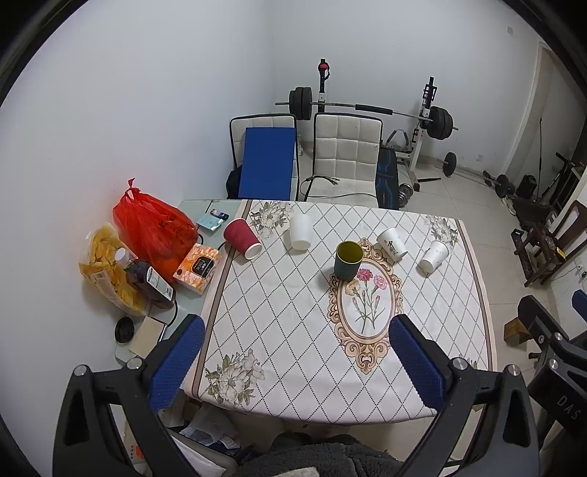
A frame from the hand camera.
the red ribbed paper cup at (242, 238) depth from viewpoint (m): 0.66
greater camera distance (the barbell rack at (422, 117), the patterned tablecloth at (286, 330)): barbell rack
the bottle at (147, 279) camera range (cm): 49
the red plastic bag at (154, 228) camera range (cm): 58
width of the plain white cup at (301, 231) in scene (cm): 7
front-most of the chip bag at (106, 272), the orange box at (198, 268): chip bag
